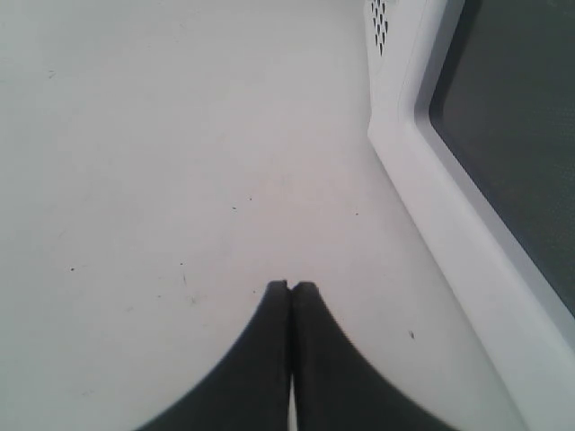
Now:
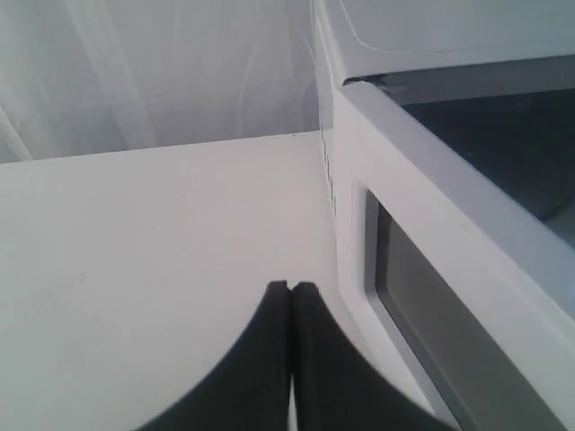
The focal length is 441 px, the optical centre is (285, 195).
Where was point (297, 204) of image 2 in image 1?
[326, 58]
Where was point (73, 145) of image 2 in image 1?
out of view
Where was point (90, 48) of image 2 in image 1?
out of view
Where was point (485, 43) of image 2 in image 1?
out of view
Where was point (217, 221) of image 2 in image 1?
[227, 56]
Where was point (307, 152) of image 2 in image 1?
[345, 16]
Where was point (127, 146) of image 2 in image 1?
out of view
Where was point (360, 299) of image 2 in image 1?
[402, 131]
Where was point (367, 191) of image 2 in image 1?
out of view
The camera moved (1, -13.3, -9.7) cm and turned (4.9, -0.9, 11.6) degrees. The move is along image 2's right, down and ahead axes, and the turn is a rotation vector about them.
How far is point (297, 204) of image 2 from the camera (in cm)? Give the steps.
In image 1: (326, 58)
Lens distortion: small
Corrected for the turn = (326, 58) rotated by (-4.9, 0.9, -11.6) degrees = (308, 92)
Shift in y = 92 - 204 = -112 px
Pixels from centre = 92 - 195 = -103 px
Depth = (focal length * move down - pixels from centre * move ahead) / shift = (441 * (-13.3) - (-103) * (-9.7)) / (-112) = (-5865.3 - 999.1) / (-112) = -6864.4 / (-112) = 61.3 cm
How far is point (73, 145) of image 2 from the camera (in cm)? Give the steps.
In image 1: out of view, so can't triangulate
Estimated depth ~ 84.6 cm
